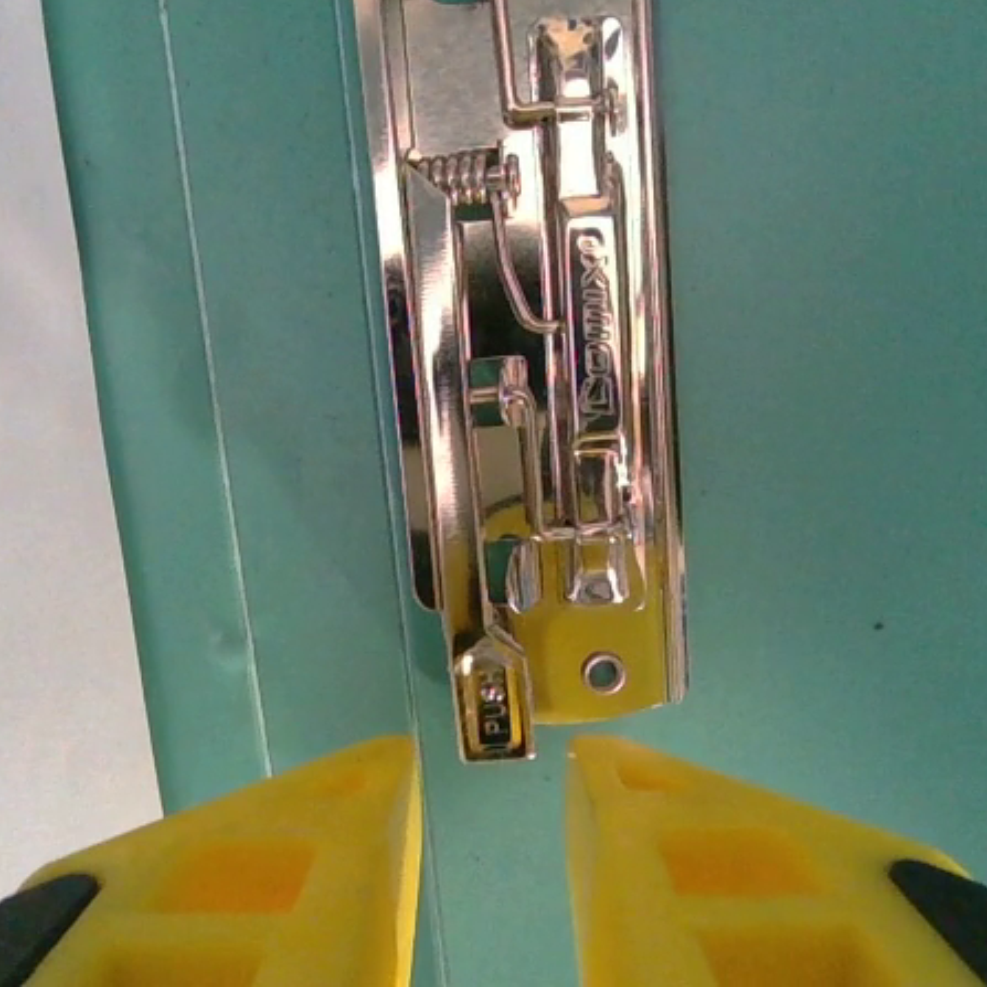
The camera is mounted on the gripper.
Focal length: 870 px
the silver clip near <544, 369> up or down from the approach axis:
Up.
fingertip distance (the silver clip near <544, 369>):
5 cm.
